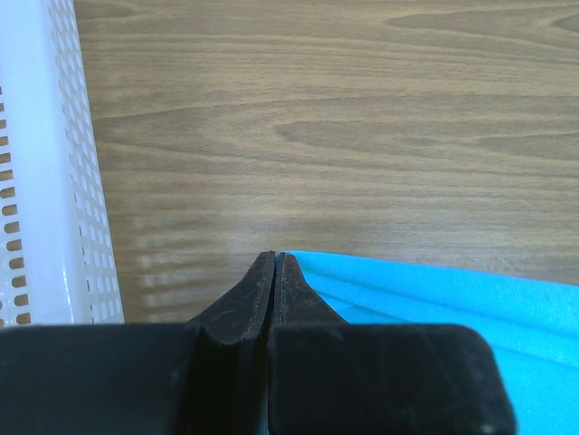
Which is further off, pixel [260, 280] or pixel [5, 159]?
pixel [5, 159]
